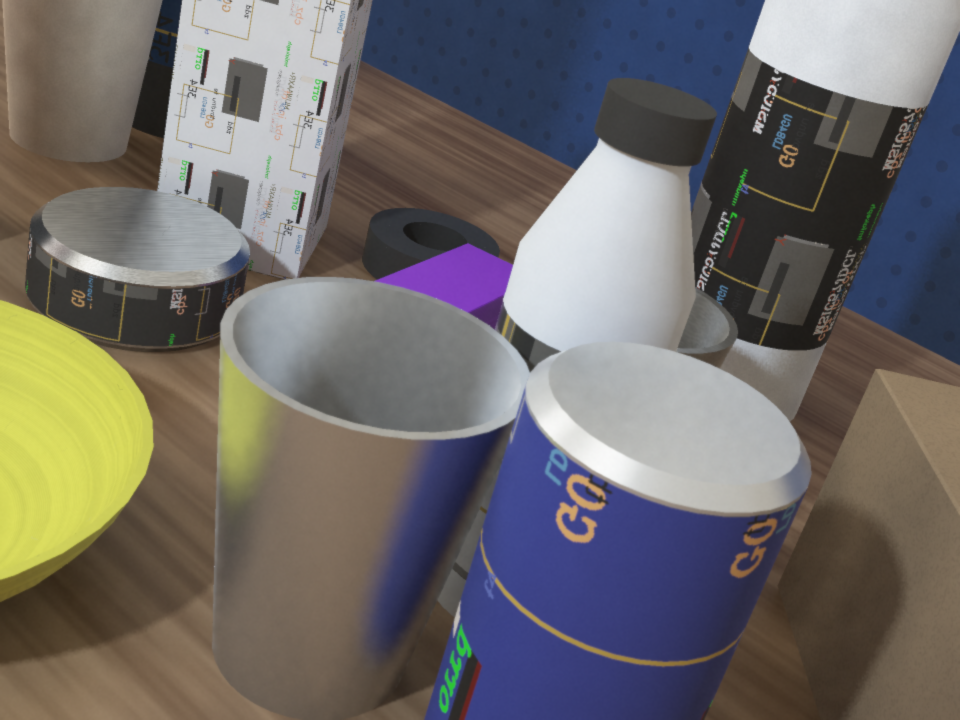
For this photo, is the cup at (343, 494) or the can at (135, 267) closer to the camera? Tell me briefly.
The cup.

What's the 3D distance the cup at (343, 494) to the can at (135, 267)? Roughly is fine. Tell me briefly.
approx 208 mm

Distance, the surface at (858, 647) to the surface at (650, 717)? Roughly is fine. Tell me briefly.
Straight line: 119 mm.

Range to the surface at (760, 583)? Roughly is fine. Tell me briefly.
Around 272 mm.

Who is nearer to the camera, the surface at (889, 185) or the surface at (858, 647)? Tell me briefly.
Closer: the surface at (858, 647)

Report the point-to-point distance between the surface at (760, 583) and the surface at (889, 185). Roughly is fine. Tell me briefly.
Best guess: 282 mm.

